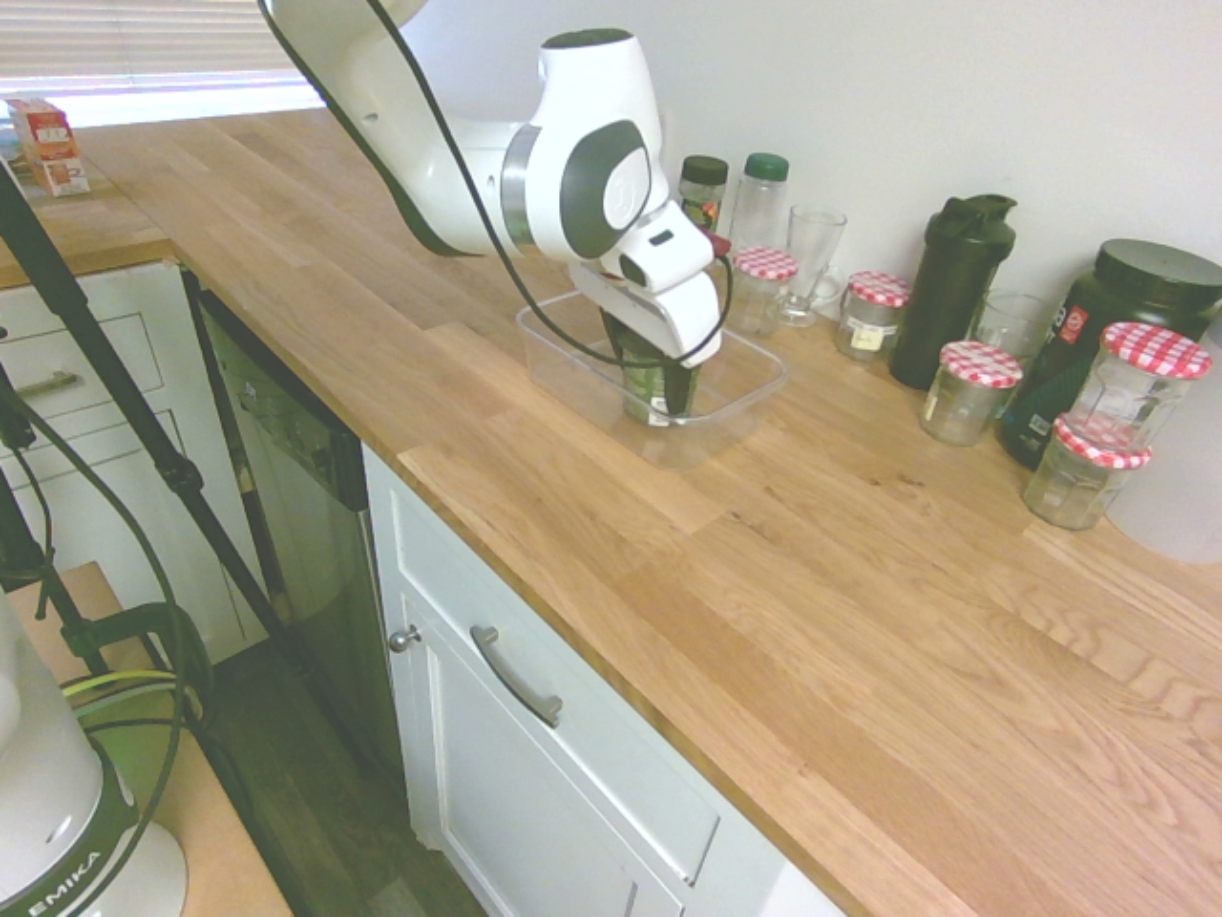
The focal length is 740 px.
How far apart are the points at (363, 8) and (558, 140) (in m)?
0.165
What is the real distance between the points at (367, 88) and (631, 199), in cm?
18.3
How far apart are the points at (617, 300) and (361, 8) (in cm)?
37.3
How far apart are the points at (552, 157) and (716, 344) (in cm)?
22.2
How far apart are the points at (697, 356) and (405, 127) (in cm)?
28.5
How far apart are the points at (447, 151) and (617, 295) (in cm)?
21.4
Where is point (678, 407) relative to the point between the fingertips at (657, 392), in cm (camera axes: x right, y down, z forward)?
1.9, 1.8, -3.4
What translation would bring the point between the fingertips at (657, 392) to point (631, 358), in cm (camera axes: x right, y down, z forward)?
-2.8, -3.6, 0.3
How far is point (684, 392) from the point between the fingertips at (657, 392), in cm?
5.2
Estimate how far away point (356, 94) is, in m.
0.445
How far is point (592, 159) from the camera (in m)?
0.487
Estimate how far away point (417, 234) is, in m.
0.557
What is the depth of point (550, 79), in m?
0.516
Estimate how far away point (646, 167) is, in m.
0.534
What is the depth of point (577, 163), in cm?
48.4
